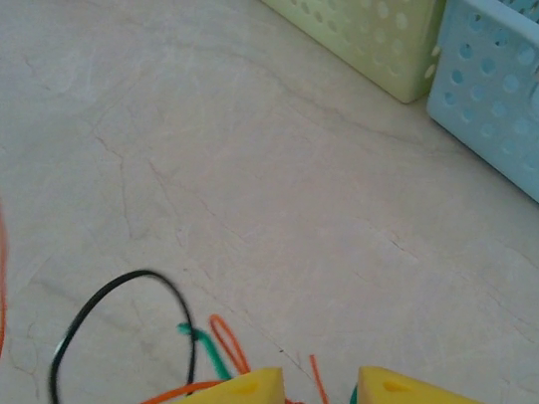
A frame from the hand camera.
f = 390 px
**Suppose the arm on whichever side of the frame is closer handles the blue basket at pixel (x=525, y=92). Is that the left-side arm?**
No

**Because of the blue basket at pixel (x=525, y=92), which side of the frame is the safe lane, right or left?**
Left

